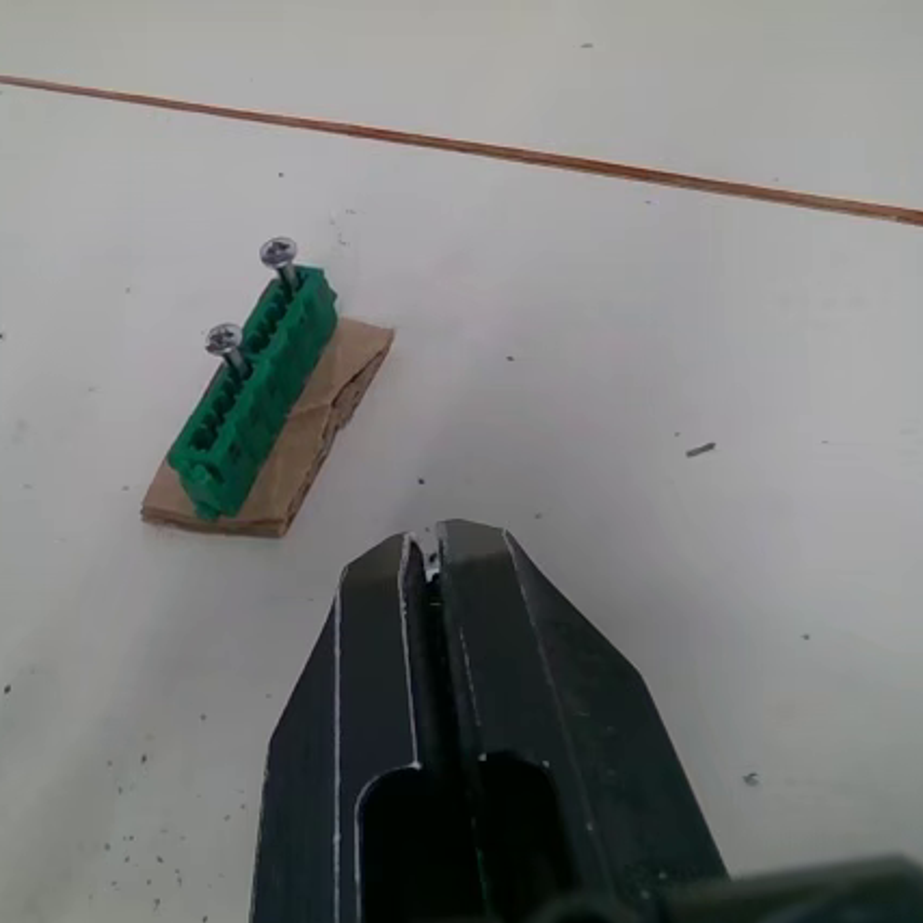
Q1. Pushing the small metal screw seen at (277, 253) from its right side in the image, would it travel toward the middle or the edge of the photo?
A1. the edge

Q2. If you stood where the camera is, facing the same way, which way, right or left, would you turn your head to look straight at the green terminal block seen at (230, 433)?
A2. left

